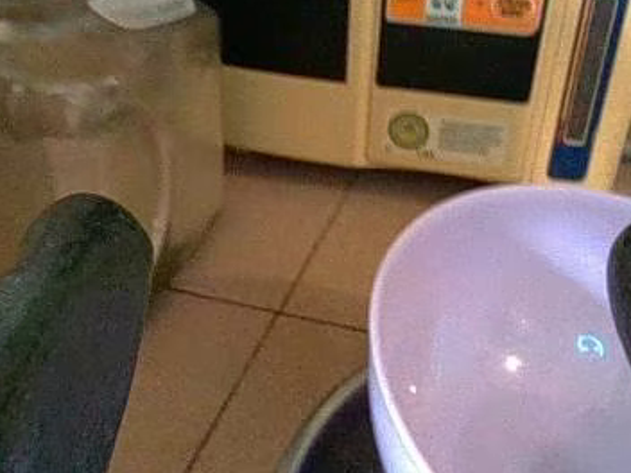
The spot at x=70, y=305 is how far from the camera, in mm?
~76 millimeters
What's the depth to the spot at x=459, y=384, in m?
~0.210 meters
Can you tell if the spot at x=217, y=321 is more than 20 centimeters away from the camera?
yes
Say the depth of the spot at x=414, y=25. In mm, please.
~320 millimeters
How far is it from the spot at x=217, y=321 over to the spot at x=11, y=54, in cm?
~12.5 centimeters
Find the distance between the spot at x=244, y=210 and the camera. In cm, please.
~35.7 centimeters
